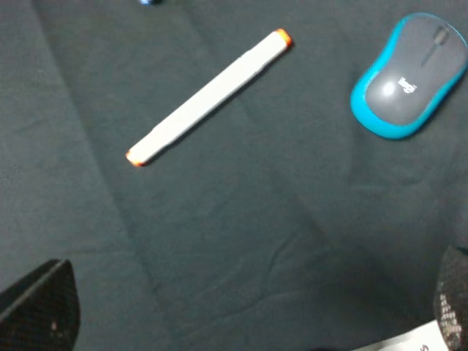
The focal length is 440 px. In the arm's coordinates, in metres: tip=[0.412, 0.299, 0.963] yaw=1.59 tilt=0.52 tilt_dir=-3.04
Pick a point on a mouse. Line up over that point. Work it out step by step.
Mouse: pixel (421, 62)
Going straight down, the gripper lands at: (254, 249)
Gap right in the image ≈ 0.116 m
Gap up in the image ≈ 0.129 m
Image right, in the arm's axes = (cos(yaw), sin(yaw)) = (cos(1.59), sin(1.59)) = (-0.019, 1.000)
Image up, in the arm's axes = (-sin(yaw), cos(yaw)) = (-1.000, -0.019)
Move = gap right × image right + gap up × image up = 0.116 × (-0.019, 1.000) + 0.129 × (-1.000, -0.019) = (-0.131, 0.114) m
Target = tip + move = (0.412, 0.299) + (-0.131, 0.114) = (0.281, 0.413) m
Length of the move = √((-0.131)² + 0.114²) = 0.174 m
Lined up already (within 0.02 m)? 0.174 ≥ 0.02, so no
